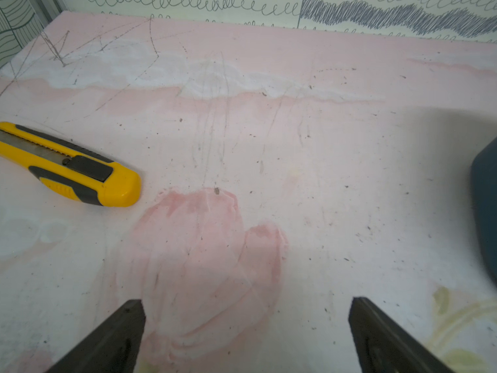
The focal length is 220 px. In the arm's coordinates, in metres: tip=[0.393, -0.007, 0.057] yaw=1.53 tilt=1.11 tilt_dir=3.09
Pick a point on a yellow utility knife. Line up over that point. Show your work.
Yellow utility knife: pixel (78, 173)
Spot straight below the gripper: (246, 325)
Gap right in the image ≈ -0.118 m
Gap up in the image ≈ 0.083 m
Image right, in the arm's axes = (cos(yaw), sin(yaw)) = (cos(1.53), sin(1.53)) = (0.041, 0.999)
Image up, in the arm's axes = (-sin(yaw), cos(yaw)) = (-0.999, 0.041)
Move = gap right × image right + gap up × image up = -0.118 × (0.041, 0.999) + 0.083 × (-0.999, 0.041) = (-0.088, -0.114) m
Target = tip + move = (0.393, -0.007) + (-0.088, -0.114) = (0.305, -0.121) m
Length of the move = √((-0.088)² + (-0.114)²) = 0.144 m
Lined up before the move (within 0.02 m)? 0.144 ≥ 0.02, so no
